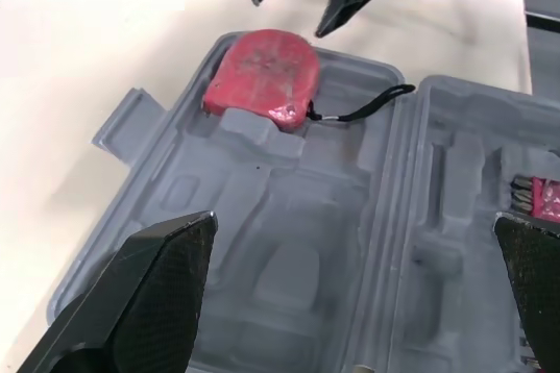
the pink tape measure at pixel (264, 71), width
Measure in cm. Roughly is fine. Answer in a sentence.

Side to side, the width of the pink tape measure at pixel (264, 71) is about 6 cm.

